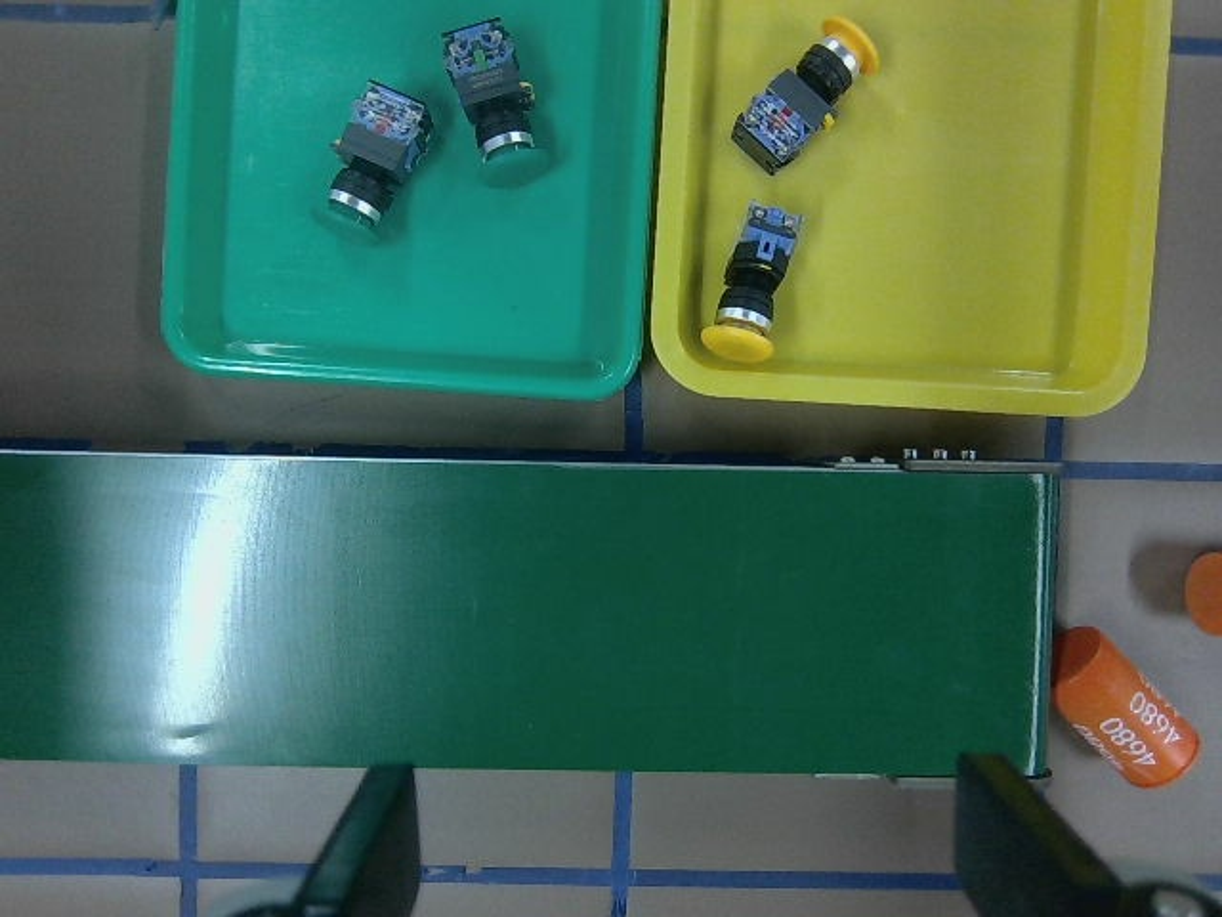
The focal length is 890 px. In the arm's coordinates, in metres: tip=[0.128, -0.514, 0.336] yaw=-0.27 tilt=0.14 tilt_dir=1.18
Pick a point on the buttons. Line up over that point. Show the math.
Buttons: at (757, 285)
Going straight down, the gripper lands at: (633, 593)
Error right in the image ≈ 0.068 m
Error up in the image ≈ 0.153 m
Image right, in the arm's axes = (cos(yaw), sin(yaw)) = (cos(-0.27), sin(-0.27)) = (0.964, -0.267)
Image up, in the arm's axes = (-sin(yaw), cos(yaw)) = (0.267, 0.964)
Move = error right · image right + error up · image up = 0.068 · (0.964, -0.267) + 0.153 · (0.267, 0.964) = (0.106, 0.129) m
Goal = tip + move = (0.128, -0.514) + (0.106, 0.129) = (0.234, -0.385) m
Length of the move = √(0.106² + 0.129²) = 0.167 m
Already lined up (within 0.02 m)? 0.167 ≥ 0.02, so no
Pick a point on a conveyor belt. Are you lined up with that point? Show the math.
Conveyor belt: at (209, 572)
Going straight down, the gripper lands at: (633, 593)
Error right in the image ≈ -0.204 m
Error up in the image ≈ 0.015 m
Image right, in the arm's axes = (cos(yaw), sin(yaw)) = (cos(-0.27), sin(-0.27)) = (0.964, -0.267)
Image up, in the arm's axes = (-sin(yaw), cos(yaw)) = (0.267, 0.964)
Move = error right · image right + error up · image up = -0.204 · (0.964, -0.267) + 0.015 · (0.267, 0.964) = (-0.193, 0.069) m
Goal = tip + move = (0.128, -0.514) + (-0.193, 0.069) = (-0.065, -0.445) m
Length of the move = √((-0.193)² + 0.069²) = 0.205 m
Lined up (within 0.02 m)? 0.205 ≥ 0.02, so no
